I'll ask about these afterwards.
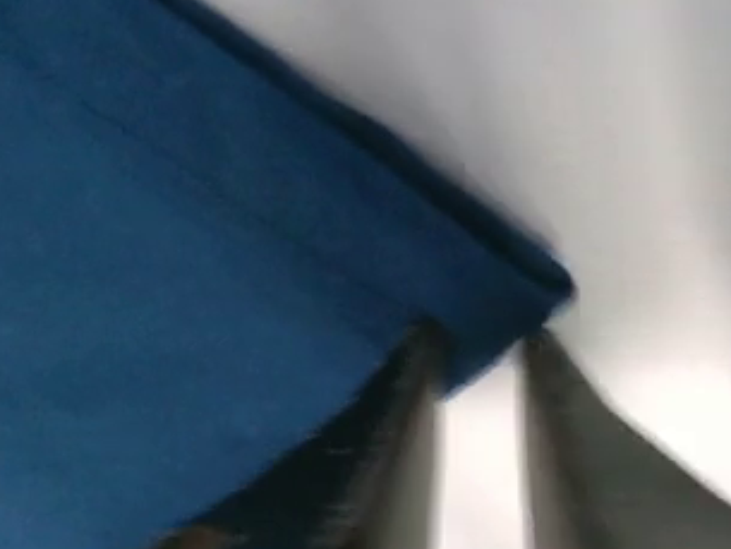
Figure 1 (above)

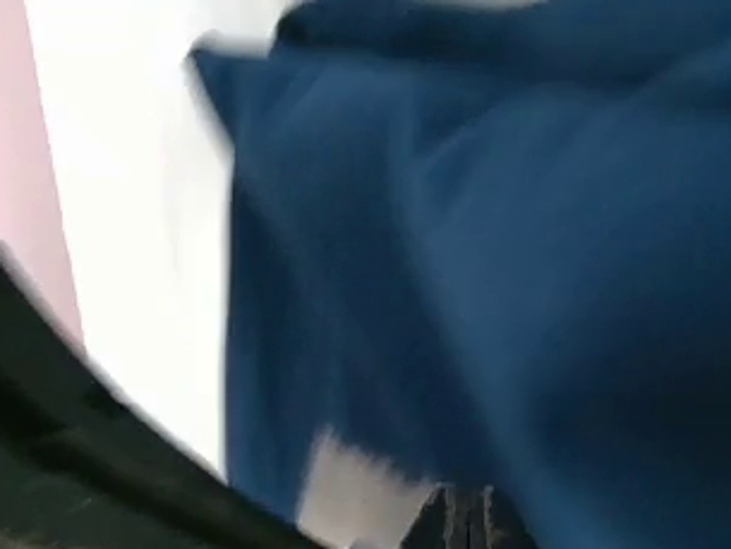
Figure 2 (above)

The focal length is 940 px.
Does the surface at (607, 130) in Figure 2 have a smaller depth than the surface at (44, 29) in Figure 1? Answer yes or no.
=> no
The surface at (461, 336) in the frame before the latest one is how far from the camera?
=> 6.1 in
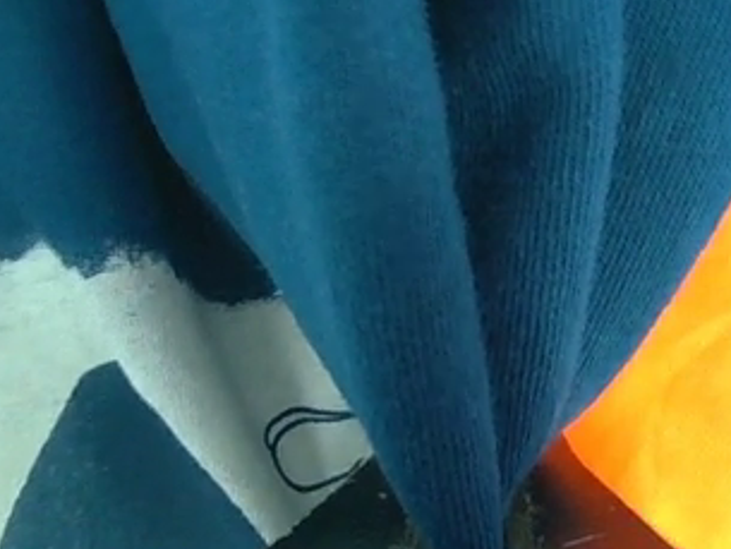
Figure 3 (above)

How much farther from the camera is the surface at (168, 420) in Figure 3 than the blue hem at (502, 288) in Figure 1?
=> 1.0 in
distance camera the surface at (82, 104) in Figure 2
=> 21.8 in
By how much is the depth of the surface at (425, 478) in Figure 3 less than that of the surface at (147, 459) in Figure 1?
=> 3.9 in
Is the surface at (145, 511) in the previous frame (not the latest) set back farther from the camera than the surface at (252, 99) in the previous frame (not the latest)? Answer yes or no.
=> no
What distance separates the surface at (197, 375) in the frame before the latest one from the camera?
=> 17.9 in
